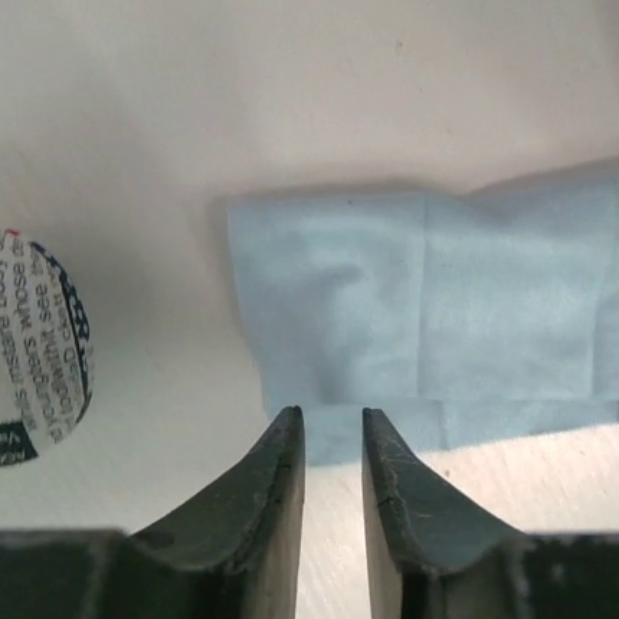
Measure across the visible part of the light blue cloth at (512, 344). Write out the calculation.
True size: about 6.7 cm
Opposite edges: (500, 194), (520, 435)
Size in the image = sqrt((520 - 500)^2 + (435 - 194)^2) = 242 px
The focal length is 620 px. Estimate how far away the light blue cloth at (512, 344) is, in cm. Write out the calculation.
Depth = focal length * true size / size in the image = 620 * 6.7 / 242 = 17.2 cm
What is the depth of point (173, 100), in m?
0.158
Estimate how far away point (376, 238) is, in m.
0.158
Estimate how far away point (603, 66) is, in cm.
15.7
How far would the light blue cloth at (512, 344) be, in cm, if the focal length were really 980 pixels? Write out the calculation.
Depth = focal length * true size / size in the image = 980 * 6.7 / 242 = 27.1 cm
